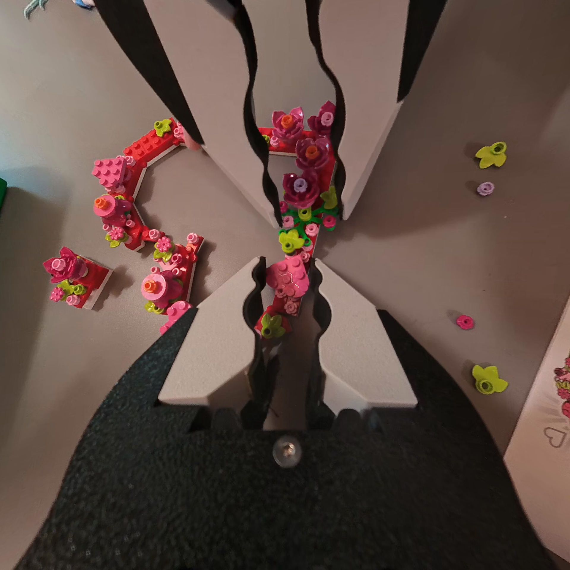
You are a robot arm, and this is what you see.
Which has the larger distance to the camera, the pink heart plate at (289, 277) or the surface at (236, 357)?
The farther one is the pink heart plate at (289, 277).

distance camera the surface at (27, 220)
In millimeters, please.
208 mm.

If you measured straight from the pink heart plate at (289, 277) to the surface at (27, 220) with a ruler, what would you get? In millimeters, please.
Close to 243 mm.

